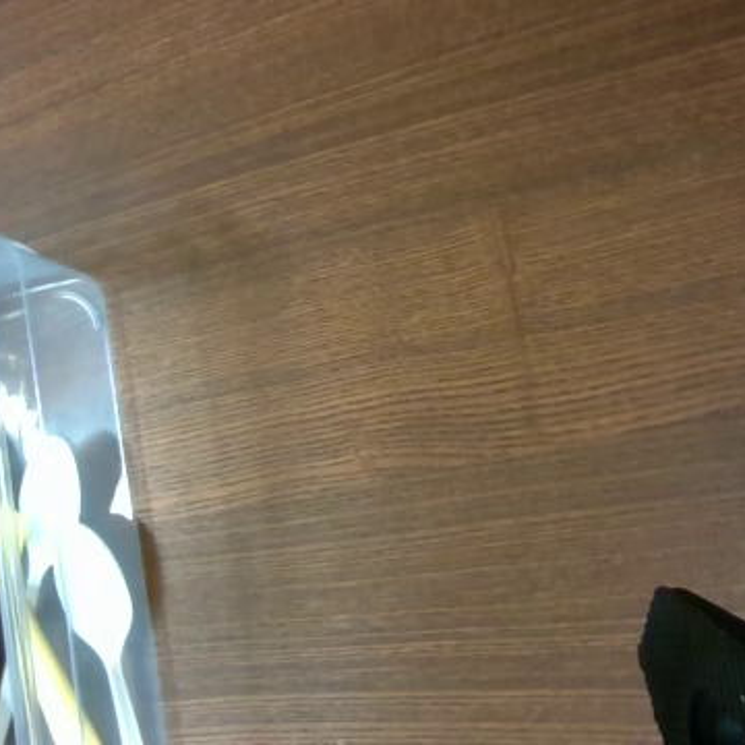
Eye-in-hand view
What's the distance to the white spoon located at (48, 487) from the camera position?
about 33.2 cm

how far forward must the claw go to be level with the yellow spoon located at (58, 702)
about 14.8 cm

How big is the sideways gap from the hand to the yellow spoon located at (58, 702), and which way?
12.3 cm left

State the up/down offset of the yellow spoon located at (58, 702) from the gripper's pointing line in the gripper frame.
20.2 cm down

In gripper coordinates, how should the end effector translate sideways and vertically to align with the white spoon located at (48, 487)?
13.4 cm left and 11.9 cm down

